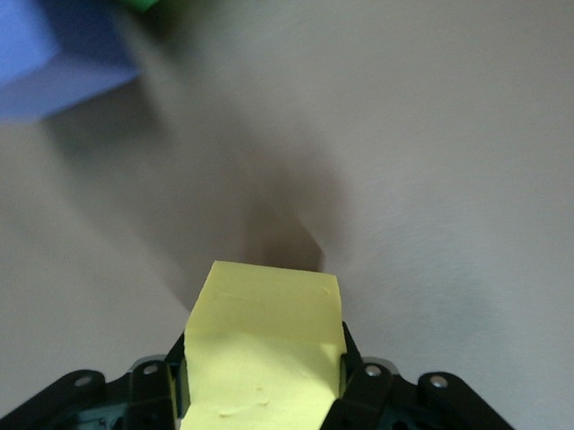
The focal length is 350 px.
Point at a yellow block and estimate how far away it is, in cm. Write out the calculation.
Position in the image: (265, 339)
Endpoints: (186, 345), (345, 351)
Span in pixels = √((345 - 186)² + (351 - 345)²) = 159 px
Physical span ≈ 5.7 cm
Distance = focal length · physical span / span in pixels = 350 · 5.7 / 159 = 12.5 cm
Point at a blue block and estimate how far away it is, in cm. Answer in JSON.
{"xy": [65, 55], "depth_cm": 11.8}
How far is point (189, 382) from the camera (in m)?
0.126
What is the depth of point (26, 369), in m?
0.224
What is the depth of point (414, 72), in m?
0.160
